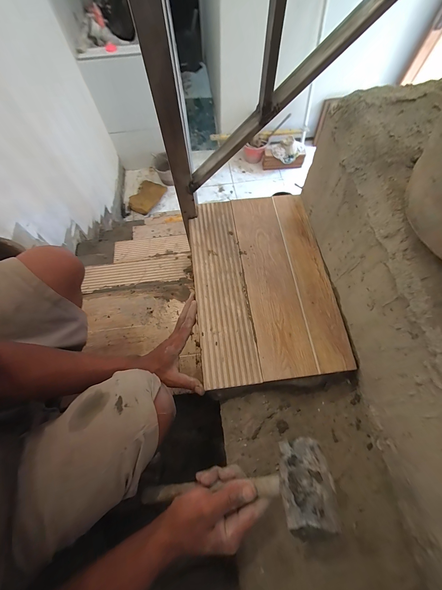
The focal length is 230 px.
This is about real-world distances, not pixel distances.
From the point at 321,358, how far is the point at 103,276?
0.69 m

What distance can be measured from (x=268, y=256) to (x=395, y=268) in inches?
9.10

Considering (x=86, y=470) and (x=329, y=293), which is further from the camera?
(x=329, y=293)

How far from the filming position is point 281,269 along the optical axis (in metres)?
0.47

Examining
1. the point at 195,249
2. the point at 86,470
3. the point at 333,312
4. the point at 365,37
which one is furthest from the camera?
the point at 365,37

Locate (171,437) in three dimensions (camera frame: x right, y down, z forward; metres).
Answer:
(-0.130, 0.371, 0.607)

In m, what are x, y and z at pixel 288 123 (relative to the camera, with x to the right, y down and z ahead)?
(0.662, -1.686, 2.286)

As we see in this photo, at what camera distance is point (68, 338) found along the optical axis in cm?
44.2

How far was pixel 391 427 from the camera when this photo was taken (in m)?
0.35

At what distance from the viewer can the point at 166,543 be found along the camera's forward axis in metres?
0.28

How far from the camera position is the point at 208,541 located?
0.887 feet

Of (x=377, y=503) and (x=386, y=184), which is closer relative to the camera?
(x=386, y=184)

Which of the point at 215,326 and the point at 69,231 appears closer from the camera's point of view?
the point at 215,326

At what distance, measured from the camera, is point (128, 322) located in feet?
2.26

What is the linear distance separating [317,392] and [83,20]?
2838 mm

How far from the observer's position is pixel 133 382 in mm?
331

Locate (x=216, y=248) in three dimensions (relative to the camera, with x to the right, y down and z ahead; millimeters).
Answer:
(-9, -98, 490)

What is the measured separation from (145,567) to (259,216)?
22.99 inches

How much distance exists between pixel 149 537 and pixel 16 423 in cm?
32.3

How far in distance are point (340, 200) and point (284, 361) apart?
28.9cm

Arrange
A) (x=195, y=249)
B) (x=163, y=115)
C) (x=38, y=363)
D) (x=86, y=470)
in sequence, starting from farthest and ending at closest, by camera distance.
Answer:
(x=195, y=249)
(x=38, y=363)
(x=163, y=115)
(x=86, y=470)

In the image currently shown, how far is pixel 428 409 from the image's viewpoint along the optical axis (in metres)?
0.27
